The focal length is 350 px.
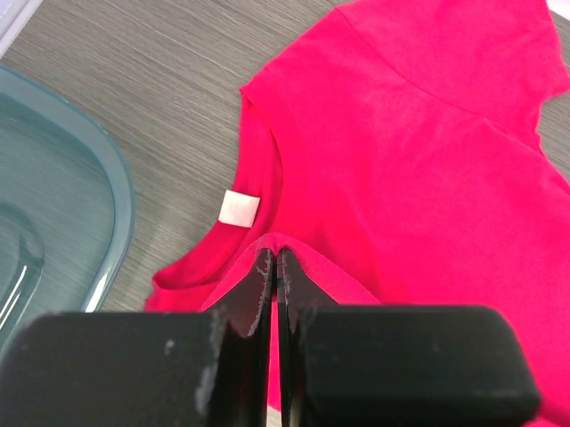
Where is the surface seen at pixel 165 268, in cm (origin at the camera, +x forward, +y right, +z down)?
(28.3, -9.8, 4.3)

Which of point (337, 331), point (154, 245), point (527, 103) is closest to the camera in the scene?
point (337, 331)

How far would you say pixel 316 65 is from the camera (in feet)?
1.006

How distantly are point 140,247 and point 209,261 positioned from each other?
0.197 ft

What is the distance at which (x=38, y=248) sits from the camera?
281 millimetres

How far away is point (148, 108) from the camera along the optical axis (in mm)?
300

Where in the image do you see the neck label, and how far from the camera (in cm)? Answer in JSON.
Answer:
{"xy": [240, 208], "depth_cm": 27.9}

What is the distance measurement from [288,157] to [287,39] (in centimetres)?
11.0

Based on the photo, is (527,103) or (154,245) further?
(527,103)

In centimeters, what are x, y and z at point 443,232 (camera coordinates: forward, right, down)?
(30.3, 13.7, 1.5)

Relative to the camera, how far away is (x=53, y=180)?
0.938 feet

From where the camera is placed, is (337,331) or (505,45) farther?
(505,45)

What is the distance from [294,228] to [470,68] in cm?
21.8

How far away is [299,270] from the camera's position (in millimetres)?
118

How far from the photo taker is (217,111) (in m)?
0.303

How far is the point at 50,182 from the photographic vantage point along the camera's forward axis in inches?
11.25

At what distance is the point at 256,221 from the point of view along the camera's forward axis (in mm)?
288

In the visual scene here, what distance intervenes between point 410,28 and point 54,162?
0.331 m
